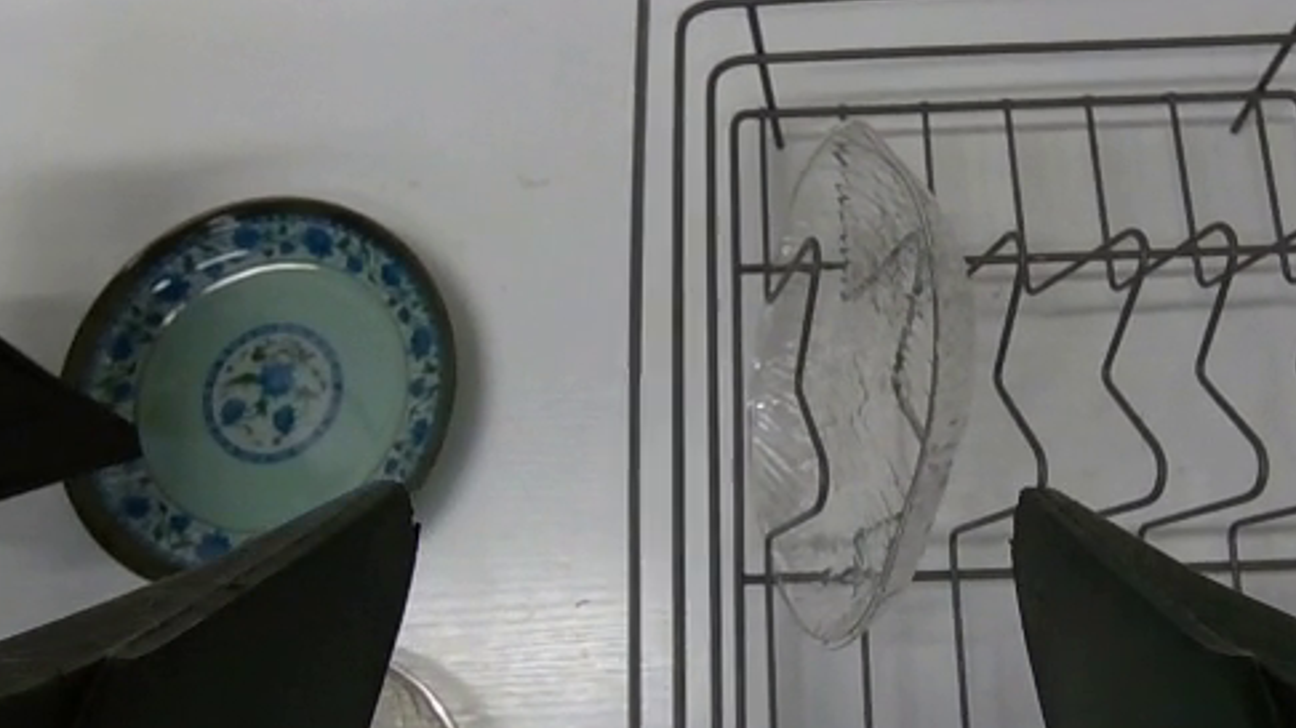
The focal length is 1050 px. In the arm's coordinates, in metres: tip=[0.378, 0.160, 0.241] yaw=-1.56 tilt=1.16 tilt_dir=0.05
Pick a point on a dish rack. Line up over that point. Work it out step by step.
Dish rack: at (1233, 118)
Spot straight below the gripper: (793, 614)
Error right in the picture: about 0.170 m
Error up in the picture: about 0.185 m
Picture right, in the arm's axes = (cos(yaw), sin(yaw)) = (cos(-1.56), sin(-1.56)) = (0.011, -1.000)
Picture up, in the arm's axes = (-sin(yaw), cos(yaw)) = (1.000, 0.011)
Move = error right * picture right + error up * picture up = 0.170 * (0.011, -1.000) + 0.185 * (1.000, 0.011) = (0.187, -0.168) m
Target = tip + move = (0.378, 0.160) + (0.187, -0.168) = (0.565, -0.008) m
Distance to move = sqrt(0.187^2 + (-0.168)^2) = 0.251 m
Lined up already (within 0.02 m)? 0.251 >= 0.02, so no
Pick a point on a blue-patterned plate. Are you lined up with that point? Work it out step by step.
Blue-patterned plate: at (273, 345)
Spot straight below the gripper: (793, 614)
Error right in the picture: about -0.195 m
Error up in the picture: about 0.099 m
Picture right, in the arm's axes = (cos(yaw), sin(yaw)) = (cos(-1.56), sin(-1.56)) = (0.011, -1.000)
Picture up, in the arm's axes = (-sin(yaw), cos(yaw)) = (1.000, 0.011)
Move = error right * picture right + error up * picture up = -0.195 * (0.011, -1.000) + 0.099 * (1.000, 0.011) = (0.097, 0.196) m
Target = tip + move = (0.378, 0.160) + (0.097, 0.196) = (0.475, 0.356) m
Distance to move = sqrt(0.097^2 + 0.196^2) = 0.219 m
Lined up (within 0.02 m)? 0.219 >= 0.02, so no
